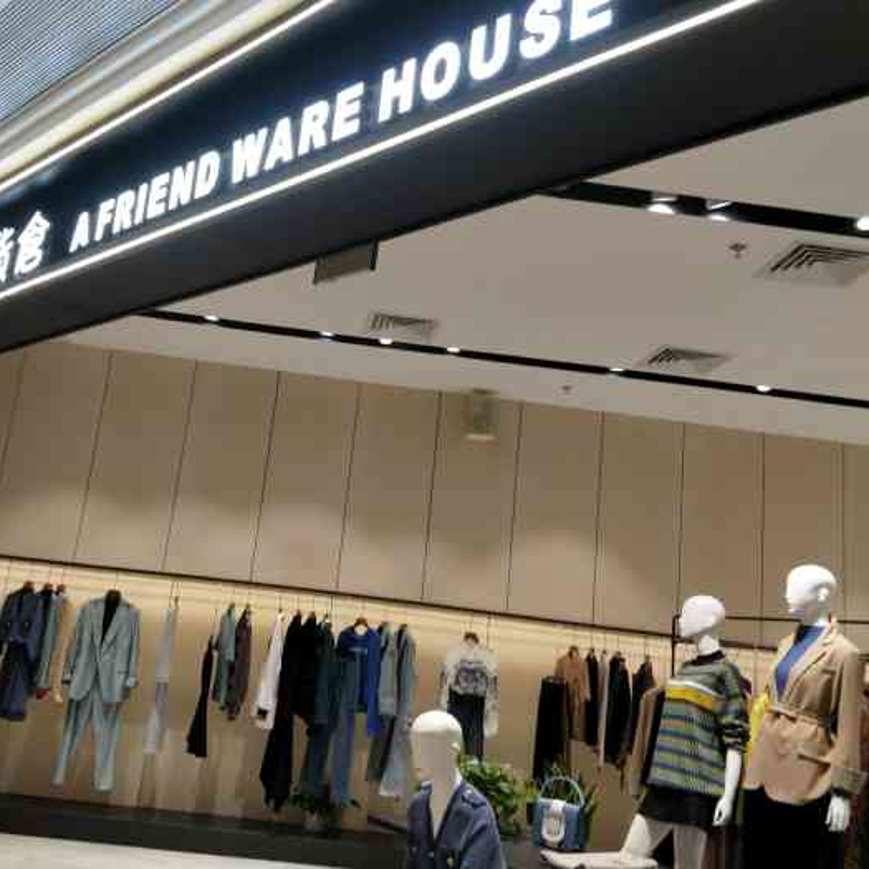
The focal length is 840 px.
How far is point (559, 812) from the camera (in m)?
3.995
